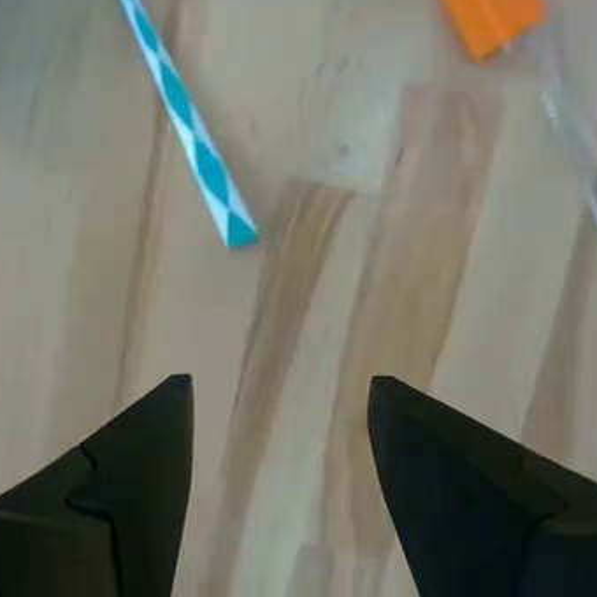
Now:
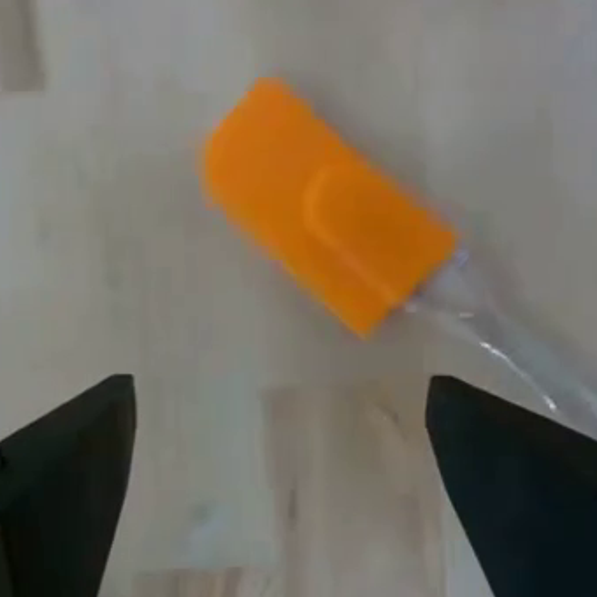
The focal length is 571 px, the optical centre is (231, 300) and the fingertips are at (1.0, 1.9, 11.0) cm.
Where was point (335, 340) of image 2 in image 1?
[457, 59]
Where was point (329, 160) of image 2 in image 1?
out of view
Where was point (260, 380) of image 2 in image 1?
[405, 74]
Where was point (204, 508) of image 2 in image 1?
[346, 148]
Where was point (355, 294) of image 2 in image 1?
[481, 26]
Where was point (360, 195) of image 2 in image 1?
out of view
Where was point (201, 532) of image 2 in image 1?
[338, 163]
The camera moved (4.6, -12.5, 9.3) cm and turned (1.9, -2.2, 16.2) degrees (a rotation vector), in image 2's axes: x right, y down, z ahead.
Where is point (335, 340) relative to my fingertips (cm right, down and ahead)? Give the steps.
Same point in image 1: (457, 59)
Lens distortion: small
Without the rotation = (457, 59) rotated by (-1.9, 2.2, -16.2) degrees = (405, 22)
Shift in y = 22 - 340 = -318 px
Pixels from centre = 22 - 300 = -278 px
Depth = (focal length * move down - pixels from centre * move ahead) / shift = (571 * (-12.5) - (-278) * 9.3) / (-318) = (-7137.5 - (-2585.4)) / (-318) = -4552.1 / (-318) = 14.3 cm
Right of the camera = (x - centre x) * depth / focal length = (335 - 231) * 14.3 / 571 = 2.6 cm
Down from the camera = (y - centre y) * depth / focal length = (340 - 300) * 14.3 / 571 = 1.0 cm
From the fingertips = (right, down, depth) - fingertips = (2.6, 1.0, 14.3) - (1.0, 1.9, 11.0) = (1.6, -0.9, 3.3) cm
If I closed now, would that point be between the fingertips? no
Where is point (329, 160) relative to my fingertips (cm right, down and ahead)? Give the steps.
Same point in image 1: out of view, so can't triangulate
Depth by eye: about 12.9 cm
Right of the camera = (x - centre x) * depth / focal length = (329 - 231) * 12.9 / 571 = 2.2 cm
Down from the camera = (y - centre y) * depth / focal length = (160 - 300) * 12.9 / 571 = -3.2 cm
From the fingertips = (right, down, depth) - fingertips = (2.2, -3.2, 12.9) - (1.0, 1.9, 11.0) = (1.2, -5.1, 1.9) cm
If I closed now, would that point be between the fingertips? no
